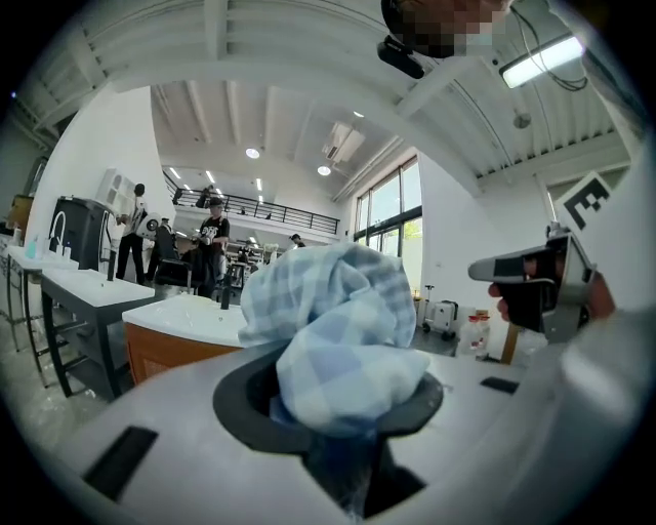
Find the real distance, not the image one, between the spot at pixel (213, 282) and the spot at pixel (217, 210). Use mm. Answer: 1093 mm
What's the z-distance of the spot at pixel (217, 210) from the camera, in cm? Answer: 202.6 cm
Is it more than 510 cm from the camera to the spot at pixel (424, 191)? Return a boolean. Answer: False
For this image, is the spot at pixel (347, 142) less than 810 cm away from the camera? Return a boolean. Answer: True
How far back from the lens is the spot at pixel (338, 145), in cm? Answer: 426.7 cm
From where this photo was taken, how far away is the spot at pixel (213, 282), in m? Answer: 1.978 m
